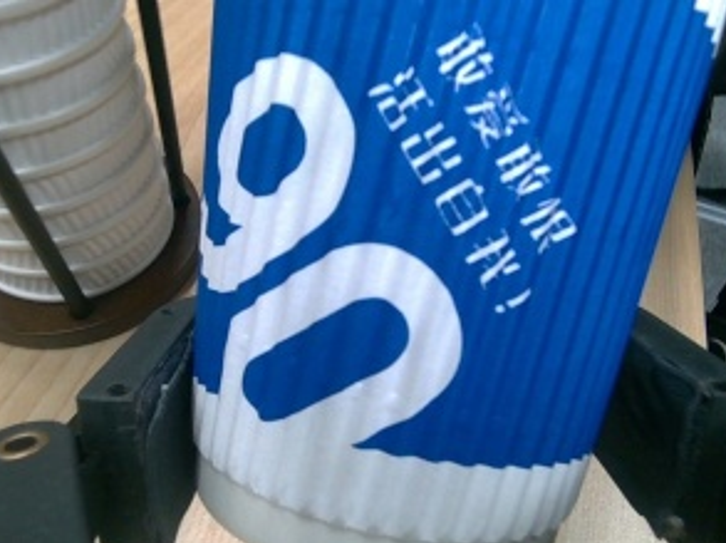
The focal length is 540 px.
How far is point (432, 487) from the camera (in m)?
0.062
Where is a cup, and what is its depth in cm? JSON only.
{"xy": [447, 137], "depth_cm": 5.2}
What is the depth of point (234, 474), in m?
0.068
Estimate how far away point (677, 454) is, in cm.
7.0
